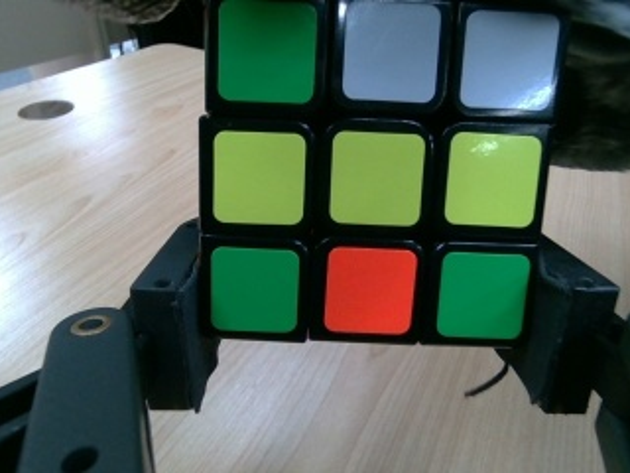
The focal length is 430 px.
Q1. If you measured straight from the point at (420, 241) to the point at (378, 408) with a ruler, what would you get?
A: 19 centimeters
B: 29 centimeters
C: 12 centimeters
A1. C

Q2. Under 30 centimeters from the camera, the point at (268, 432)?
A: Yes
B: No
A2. A

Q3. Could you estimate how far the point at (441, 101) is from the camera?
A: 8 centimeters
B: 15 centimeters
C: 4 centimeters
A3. A

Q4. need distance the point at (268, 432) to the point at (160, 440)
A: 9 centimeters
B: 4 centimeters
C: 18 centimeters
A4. B

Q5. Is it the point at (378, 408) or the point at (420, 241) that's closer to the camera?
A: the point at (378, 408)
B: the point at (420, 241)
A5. B

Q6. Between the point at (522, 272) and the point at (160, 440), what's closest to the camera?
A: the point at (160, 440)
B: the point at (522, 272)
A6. B

